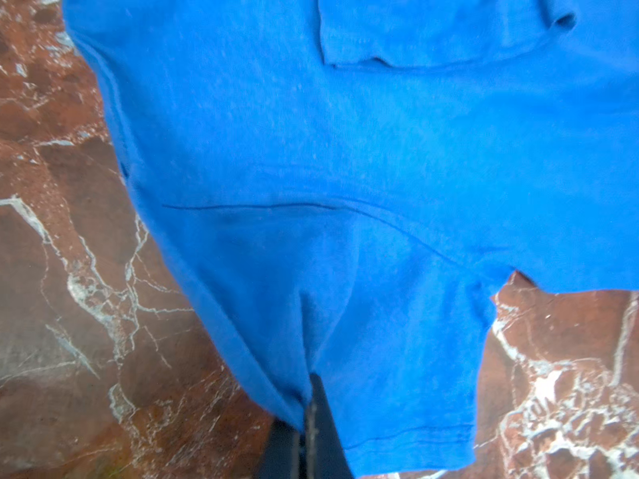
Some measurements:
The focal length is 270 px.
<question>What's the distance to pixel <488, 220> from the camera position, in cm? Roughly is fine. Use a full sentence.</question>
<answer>From the lens, pixel <488, 220> is about 16 centimetres away.</answer>
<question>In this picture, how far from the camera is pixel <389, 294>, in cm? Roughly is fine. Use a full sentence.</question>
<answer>The z-distance from the camera to pixel <389, 294> is 14 centimetres.</answer>
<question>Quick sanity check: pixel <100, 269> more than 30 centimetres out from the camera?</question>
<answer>no</answer>
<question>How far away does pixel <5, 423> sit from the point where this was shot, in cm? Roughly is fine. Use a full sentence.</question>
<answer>Seen from the camera, pixel <5, 423> lies at a depth of 11 centimetres.</answer>
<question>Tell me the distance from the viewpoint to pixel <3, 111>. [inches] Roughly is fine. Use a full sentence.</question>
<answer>Pixel <3, 111> is at a depth of 5 inches.</answer>
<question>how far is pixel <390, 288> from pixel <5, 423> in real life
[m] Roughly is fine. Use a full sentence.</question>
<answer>From pixel <5, 423> to pixel <390, 288> it is 0.19 metres.</answer>
